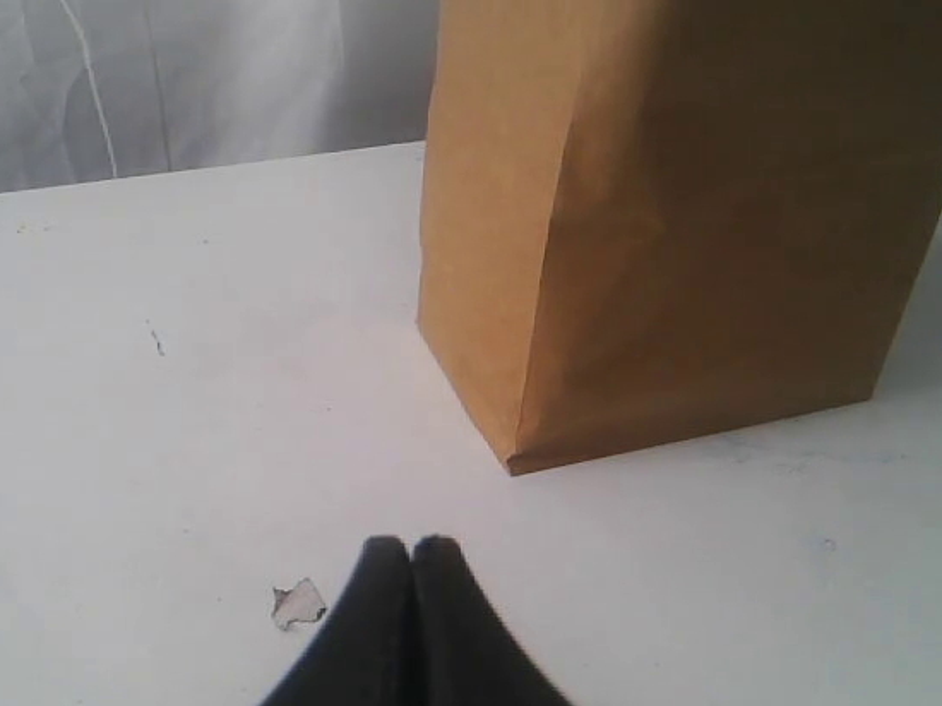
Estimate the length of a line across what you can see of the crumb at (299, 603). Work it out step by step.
Real span ≈ 2.0 cm
Edge pixels: (272, 614), (322, 596)
Span in pixels = √((322 − 272)² + (614 − 596)²) = 53 px
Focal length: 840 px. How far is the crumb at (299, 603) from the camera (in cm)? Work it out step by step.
Depth = focal length × real span ÷ span in pixels = 840 × 2.0 ÷ 53 = 31.7 cm
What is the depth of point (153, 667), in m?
0.307
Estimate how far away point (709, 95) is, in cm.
29.2
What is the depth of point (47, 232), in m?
0.603
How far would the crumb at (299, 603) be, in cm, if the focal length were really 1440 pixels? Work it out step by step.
Depth = focal length × real span ÷ span in pixels = 1440 × 2.0 ÷ 53 = 54.3 cm
